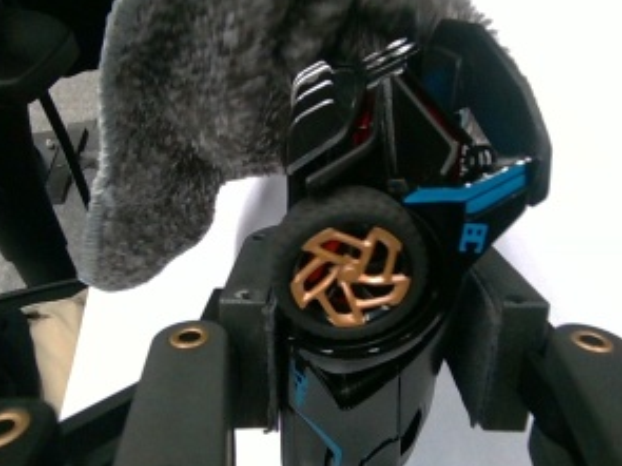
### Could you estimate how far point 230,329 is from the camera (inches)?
about 2.9 inches

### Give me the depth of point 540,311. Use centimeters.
about 6.8 centimeters

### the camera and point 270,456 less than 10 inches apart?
yes

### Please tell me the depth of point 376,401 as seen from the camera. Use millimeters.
about 82 millimeters

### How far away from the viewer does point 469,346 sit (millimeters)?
about 80 millimeters

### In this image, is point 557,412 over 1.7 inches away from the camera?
yes

